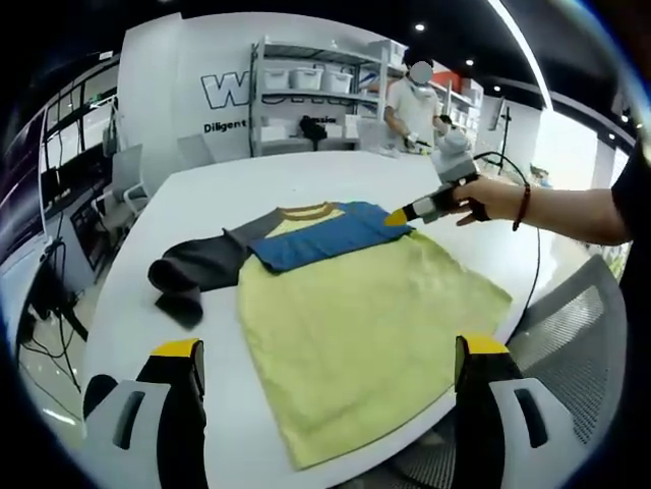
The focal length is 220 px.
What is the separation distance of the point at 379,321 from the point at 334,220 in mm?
244

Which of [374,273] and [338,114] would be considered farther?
[338,114]

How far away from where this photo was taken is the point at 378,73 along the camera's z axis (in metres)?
2.541

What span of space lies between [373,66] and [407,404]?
11.187ft

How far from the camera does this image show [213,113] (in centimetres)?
191.6

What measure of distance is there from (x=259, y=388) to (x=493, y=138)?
107.90 inches

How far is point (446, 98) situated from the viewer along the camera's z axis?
8.880 feet

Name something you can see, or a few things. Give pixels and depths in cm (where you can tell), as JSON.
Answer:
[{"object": "yellow T-shirt", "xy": [356, 326], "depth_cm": 23.4}, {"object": "grey sleeve", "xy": [198, 267], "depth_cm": 29.0}, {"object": "white table", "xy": [264, 178], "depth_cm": 68.4}, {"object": "person", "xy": [412, 102], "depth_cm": 131.7}, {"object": "mesh chair", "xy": [580, 346]}]

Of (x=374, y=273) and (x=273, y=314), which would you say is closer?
(x=273, y=314)

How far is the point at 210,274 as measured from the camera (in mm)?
282

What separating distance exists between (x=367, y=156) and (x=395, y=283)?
998mm

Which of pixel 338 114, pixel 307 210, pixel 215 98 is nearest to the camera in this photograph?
pixel 307 210

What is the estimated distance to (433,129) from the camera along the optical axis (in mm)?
1461

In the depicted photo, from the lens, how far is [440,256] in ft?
1.171

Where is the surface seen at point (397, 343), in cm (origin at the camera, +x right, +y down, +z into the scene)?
(7.4, 11.1, 21.4)

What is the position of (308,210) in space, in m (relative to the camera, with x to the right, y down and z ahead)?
(-0.049, -0.075, 0.476)

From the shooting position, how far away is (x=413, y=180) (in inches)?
30.27

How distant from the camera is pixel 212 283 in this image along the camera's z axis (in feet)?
0.881
